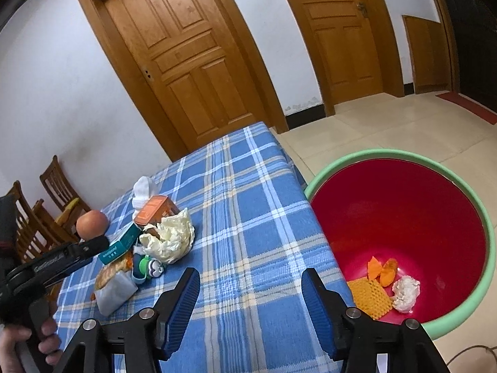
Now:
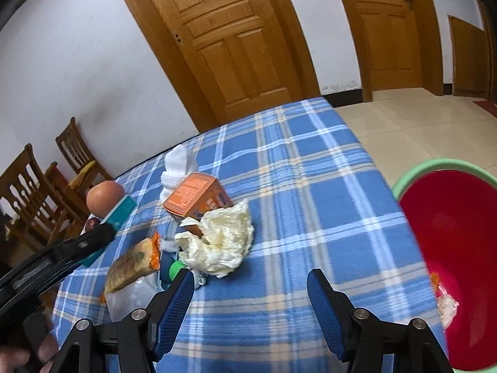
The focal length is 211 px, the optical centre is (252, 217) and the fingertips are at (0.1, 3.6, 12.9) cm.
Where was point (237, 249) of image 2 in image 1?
[177, 238]
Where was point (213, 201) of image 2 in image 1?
[167, 213]
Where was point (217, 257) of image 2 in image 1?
[165, 245]
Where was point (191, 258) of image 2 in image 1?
[148, 247]
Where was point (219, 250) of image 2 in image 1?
[167, 241]
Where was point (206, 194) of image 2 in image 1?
[161, 208]
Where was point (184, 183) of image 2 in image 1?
[147, 203]
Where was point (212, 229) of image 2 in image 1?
[164, 229]
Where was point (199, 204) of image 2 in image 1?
[156, 216]
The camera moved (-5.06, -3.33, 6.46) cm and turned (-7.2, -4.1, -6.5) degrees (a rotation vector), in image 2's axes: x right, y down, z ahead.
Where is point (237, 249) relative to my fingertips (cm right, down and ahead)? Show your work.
In image 1: (177, 238)
Lens distortion: small
With the camera's turn undone = (177, 238) rotated by (7.2, 4.1, 6.5) degrees = (193, 204)
Shift in y = 204 - 249 = -45 px
Pixels from centre = 204 - 217 = -13 px
Depth = (focal length * move down - pixels from centre * move ahead) / shift = (211 * (-3.33) - (-13) * 6.46) / (-45) = (-702.63 - (-83.98)) / (-45) = -618.65 / (-45) = 13.7 cm
Right of the camera = (x - centre x) * depth / focal length = (237 - 252) * 13.7 / 211 = -1.0 cm
Down from the camera = (y - centre y) * depth / focal length = (249 - 217) * 13.7 / 211 = 2.1 cm
Offset = (right, down, depth) - fingertips = (-1.0, 2.1, 13.7) - (0.1, 3.6, 12.9) = (-1.1, -1.5, 0.8) cm
If I closed now, would that point be between the fingertips? maybe
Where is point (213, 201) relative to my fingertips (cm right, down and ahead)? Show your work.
In image 1: (167, 213)
Lens distortion: too large to triangulate
Estimated depth: about 18.8 cm
Right of the camera = (x - centre x) * depth / focal length = (213 - 252) * 18.8 / 211 = -3.5 cm
Down from the camera = (y - centre y) * depth / focal length = (201 - 217) * 18.8 / 211 = -1.4 cm
Offset = (right, down, depth) - fingertips = (-3.5, -1.4, 18.8) - (0.1, 3.6, 12.9) = (-3.6, -5.0, 5.9) cm
If I closed now, would that point be between the fingertips? no
